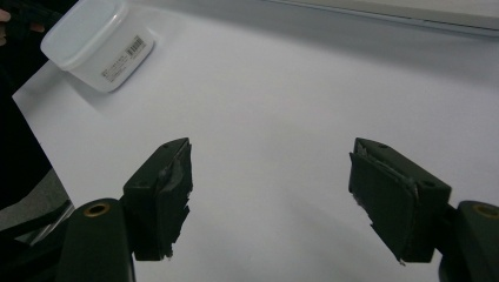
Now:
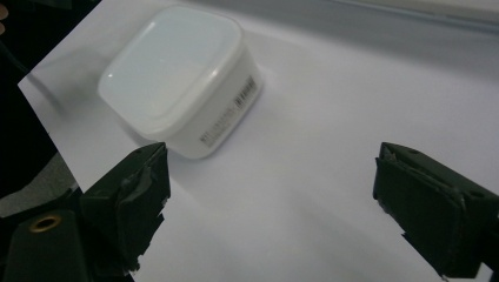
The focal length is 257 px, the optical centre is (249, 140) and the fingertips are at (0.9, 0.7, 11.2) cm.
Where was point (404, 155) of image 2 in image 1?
[373, 150]
